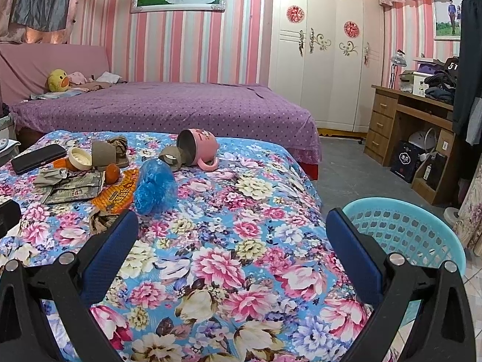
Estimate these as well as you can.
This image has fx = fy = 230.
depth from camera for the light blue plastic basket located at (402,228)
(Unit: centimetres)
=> around 33.7 centimetres
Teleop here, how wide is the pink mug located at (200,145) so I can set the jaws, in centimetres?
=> around 7.7 centimetres
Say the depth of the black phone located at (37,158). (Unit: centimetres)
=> around 40.2 centimetres
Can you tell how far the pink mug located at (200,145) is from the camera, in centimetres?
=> around 45.5 centimetres
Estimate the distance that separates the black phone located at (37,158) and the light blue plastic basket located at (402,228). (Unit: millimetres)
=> around 826 millimetres
